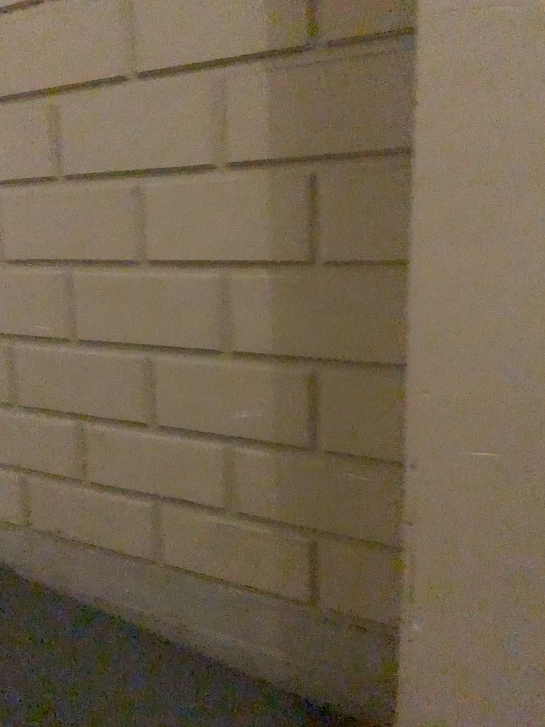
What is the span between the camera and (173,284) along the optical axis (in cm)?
197

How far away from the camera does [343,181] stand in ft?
5.40

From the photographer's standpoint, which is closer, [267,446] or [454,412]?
[454,412]

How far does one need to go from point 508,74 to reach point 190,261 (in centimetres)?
109

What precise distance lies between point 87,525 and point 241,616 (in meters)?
0.72

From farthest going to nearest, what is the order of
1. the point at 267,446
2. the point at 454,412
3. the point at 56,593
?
the point at 56,593 > the point at 267,446 > the point at 454,412

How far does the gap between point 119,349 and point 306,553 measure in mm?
945

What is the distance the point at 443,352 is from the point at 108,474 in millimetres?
1462

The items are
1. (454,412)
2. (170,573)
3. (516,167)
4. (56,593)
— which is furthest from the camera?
(56,593)

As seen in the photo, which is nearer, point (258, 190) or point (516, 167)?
point (516, 167)

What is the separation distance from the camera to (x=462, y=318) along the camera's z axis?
4.08ft

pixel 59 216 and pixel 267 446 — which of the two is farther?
pixel 59 216

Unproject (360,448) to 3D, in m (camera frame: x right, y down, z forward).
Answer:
(0.26, 0.27, 1.77)

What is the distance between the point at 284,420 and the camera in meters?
1.87

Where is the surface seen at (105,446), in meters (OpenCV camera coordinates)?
(-0.62, 0.34, 2.24)

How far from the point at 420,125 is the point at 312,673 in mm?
1690

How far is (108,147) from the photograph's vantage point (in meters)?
1.99

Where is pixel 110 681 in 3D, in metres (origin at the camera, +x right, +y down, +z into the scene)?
(-0.53, 1.07, 1.97)

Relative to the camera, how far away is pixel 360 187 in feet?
5.34

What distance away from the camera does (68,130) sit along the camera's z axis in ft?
6.75

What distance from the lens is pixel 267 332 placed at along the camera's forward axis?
6.04 feet

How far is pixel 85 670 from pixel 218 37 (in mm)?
2039

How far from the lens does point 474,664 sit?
1.37 meters
